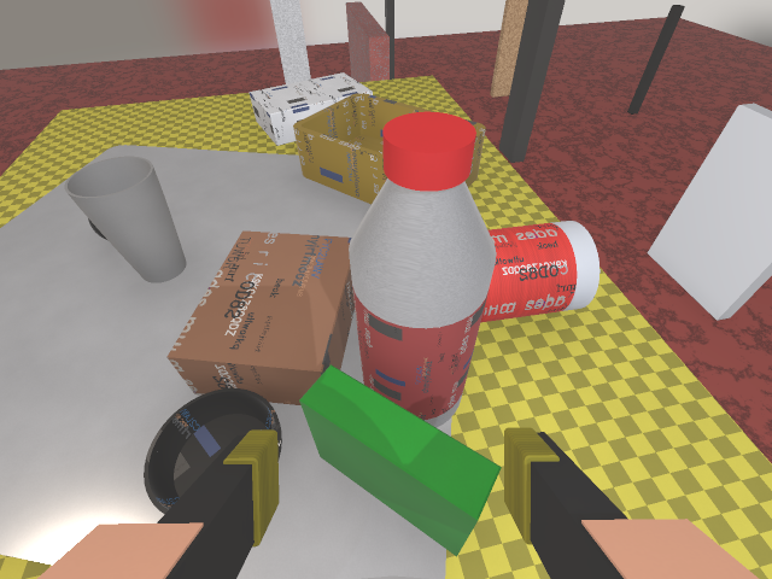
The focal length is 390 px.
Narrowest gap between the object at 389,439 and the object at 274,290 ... 0.5in
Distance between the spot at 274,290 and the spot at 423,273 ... 5.2in
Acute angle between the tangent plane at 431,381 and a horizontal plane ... 90 degrees
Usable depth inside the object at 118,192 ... 3.2in
